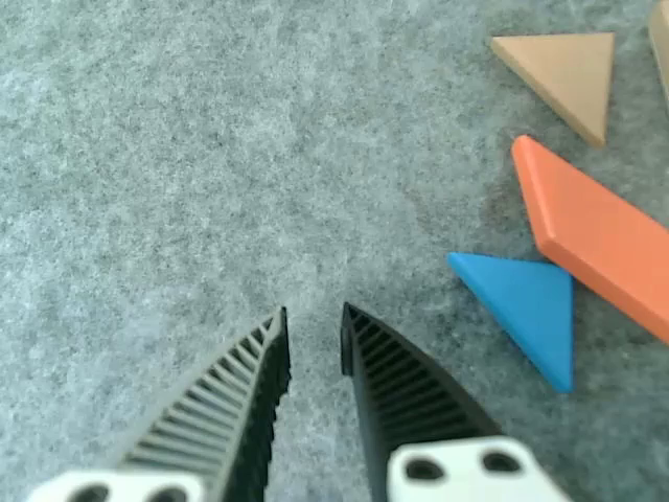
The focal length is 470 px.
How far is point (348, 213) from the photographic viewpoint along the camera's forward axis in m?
0.135

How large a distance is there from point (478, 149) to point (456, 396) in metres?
0.073

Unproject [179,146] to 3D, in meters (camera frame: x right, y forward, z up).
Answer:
(-0.044, 0.145, 0.030)

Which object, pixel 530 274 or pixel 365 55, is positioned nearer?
pixel 530 274

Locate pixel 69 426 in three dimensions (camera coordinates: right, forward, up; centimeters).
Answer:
(-7.3, 13.7, -5.2)

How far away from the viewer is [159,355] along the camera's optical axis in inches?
5.35

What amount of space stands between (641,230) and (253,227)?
100 millimetres

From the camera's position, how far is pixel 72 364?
139mm

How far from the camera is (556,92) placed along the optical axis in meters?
0.132

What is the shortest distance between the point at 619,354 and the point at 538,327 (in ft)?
0.078

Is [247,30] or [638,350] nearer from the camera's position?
[638,350]

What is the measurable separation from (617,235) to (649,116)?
0.130ft

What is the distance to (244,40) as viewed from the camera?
5.80 inches

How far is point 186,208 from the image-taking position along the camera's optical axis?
0.142 metres

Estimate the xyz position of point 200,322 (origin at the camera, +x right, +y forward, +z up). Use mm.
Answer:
(-35, 136, -22)

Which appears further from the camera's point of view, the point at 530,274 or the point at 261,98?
the point at 261,98

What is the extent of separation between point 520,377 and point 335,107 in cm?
9.0

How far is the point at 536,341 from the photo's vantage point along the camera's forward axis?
0.118m

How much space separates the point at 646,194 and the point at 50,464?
0.181m

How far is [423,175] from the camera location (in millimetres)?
134

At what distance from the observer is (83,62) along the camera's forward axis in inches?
6.02
